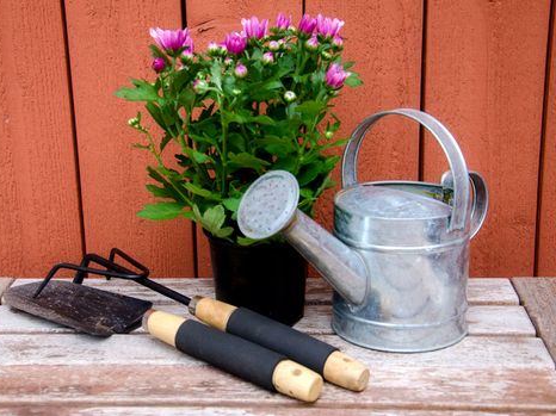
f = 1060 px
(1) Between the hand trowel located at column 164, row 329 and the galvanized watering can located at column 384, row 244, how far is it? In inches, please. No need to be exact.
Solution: 9 in
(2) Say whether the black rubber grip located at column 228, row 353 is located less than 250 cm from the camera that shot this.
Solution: yes
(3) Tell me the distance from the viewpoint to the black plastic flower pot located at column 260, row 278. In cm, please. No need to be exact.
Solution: 112 cm
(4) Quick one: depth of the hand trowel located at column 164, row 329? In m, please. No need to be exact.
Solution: 1.08 m
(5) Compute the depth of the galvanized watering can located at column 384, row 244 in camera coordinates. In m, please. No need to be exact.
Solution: 1.06 m
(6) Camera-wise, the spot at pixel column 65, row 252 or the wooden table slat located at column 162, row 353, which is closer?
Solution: the wooden table slat located at column 162, row 353
